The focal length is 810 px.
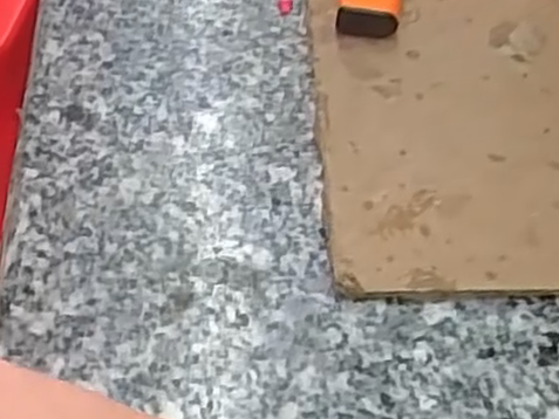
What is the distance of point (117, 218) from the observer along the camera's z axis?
0.866 ft

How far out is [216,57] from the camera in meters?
0.308

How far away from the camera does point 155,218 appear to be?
26.4 cm

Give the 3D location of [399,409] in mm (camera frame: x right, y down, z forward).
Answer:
(33, 55, 232)

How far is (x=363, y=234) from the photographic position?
0.259m

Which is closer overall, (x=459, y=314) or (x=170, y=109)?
(x=459, y=314)

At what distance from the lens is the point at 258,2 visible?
1.075 feet

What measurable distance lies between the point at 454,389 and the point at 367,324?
0.097 feet

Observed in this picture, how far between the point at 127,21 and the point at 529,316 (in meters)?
0.185

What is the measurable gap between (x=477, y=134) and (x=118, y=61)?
13.4 cm

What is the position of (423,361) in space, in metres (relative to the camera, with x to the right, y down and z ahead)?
(0.041, 0.043, 0.241)

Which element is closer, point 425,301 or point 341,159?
point 425,301

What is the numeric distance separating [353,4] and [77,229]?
0.132 meters

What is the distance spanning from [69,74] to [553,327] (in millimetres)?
188

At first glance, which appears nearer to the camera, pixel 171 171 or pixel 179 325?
pixel 179 325

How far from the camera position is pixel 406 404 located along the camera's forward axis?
0.764ft

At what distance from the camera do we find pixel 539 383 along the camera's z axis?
0.239m

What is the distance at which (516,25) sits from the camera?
31.7cm

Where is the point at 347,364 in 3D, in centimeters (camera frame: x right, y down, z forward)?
(1.9, 4.4, 23.9)

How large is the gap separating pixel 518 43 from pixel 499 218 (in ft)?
0.271

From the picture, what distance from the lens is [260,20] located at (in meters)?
0.321
